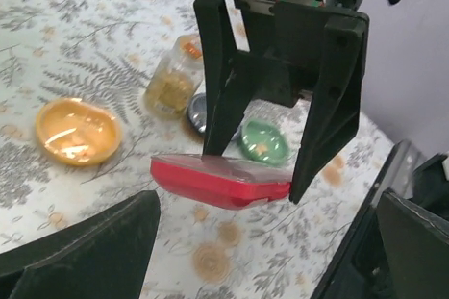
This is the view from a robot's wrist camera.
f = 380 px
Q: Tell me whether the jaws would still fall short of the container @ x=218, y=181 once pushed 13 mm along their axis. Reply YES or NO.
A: YES
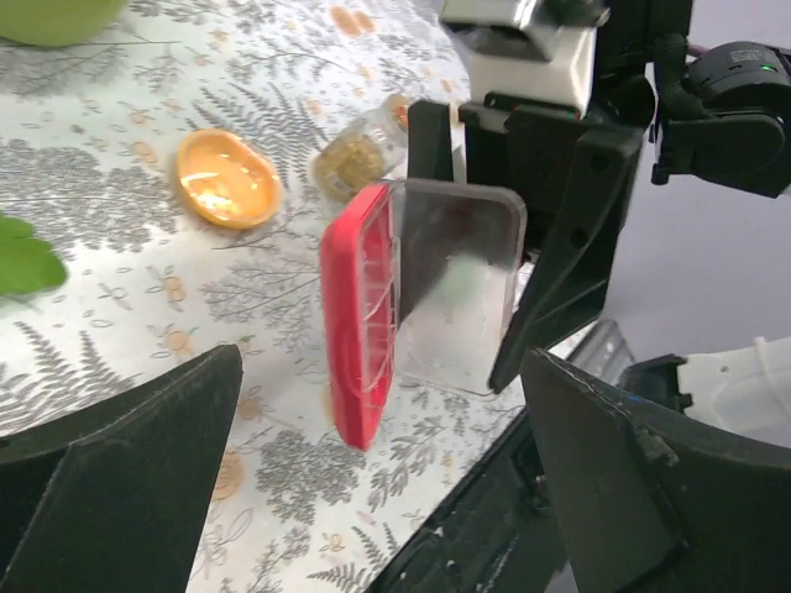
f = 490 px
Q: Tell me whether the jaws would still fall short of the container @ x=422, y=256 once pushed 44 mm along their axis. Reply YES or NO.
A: YES
